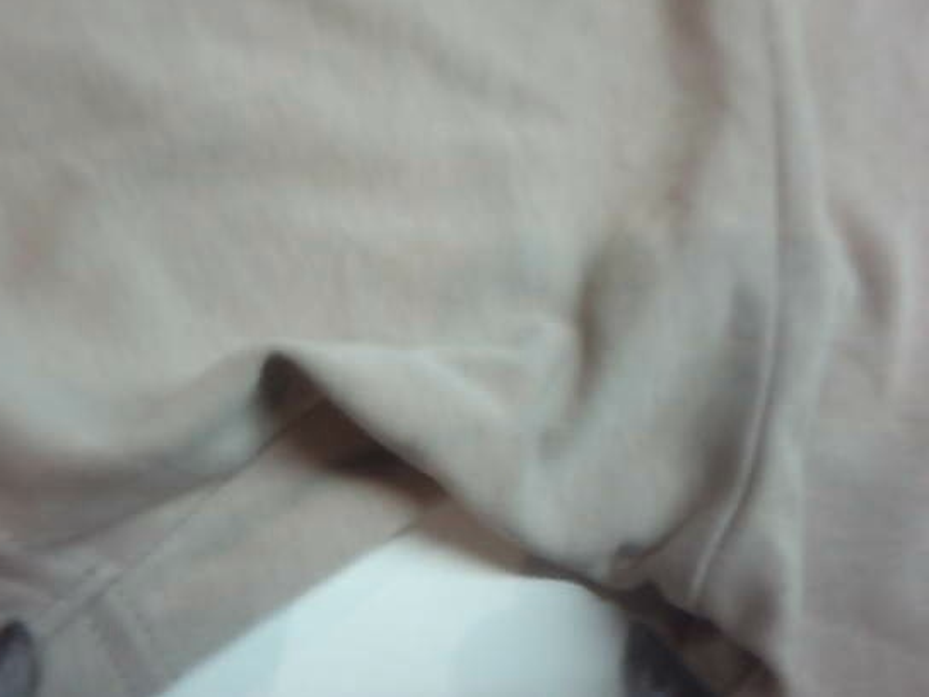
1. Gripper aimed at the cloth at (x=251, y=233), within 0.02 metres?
No
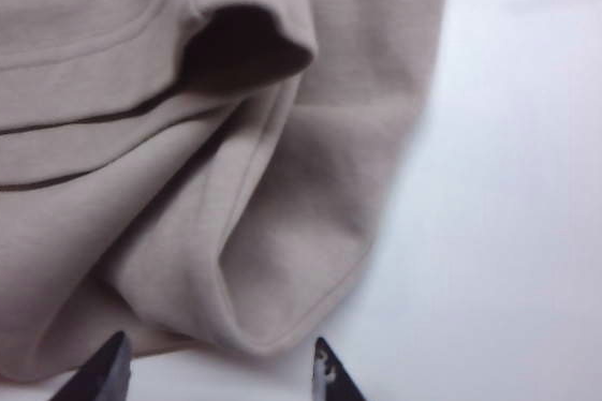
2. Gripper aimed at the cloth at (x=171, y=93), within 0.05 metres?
Yes
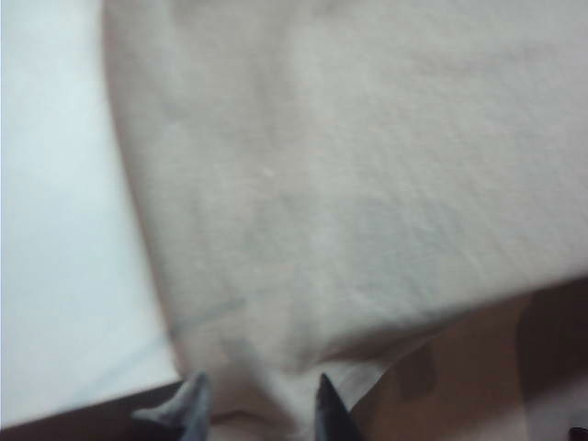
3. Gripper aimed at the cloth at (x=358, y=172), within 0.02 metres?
No
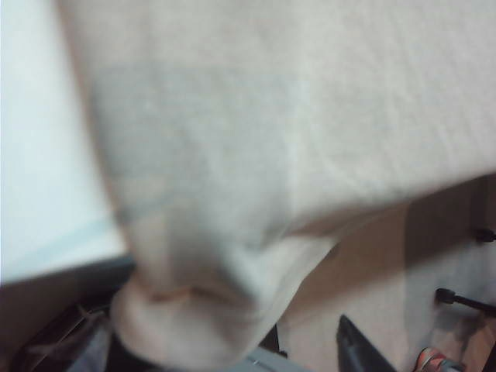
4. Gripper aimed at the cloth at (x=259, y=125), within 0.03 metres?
No
